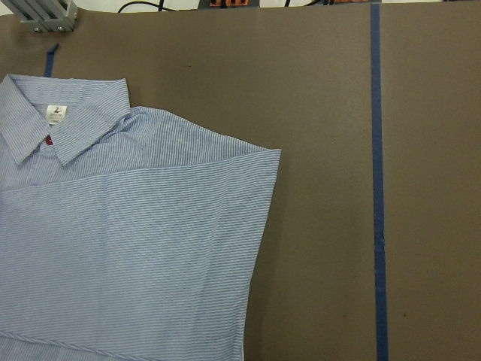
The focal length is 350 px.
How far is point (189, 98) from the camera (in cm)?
40.6
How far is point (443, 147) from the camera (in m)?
0.355
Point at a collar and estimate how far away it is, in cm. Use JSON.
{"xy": [101, 101], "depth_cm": 40.5}
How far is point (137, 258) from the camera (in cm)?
36.4
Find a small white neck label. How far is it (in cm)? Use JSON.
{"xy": [55, 112], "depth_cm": 42.3}
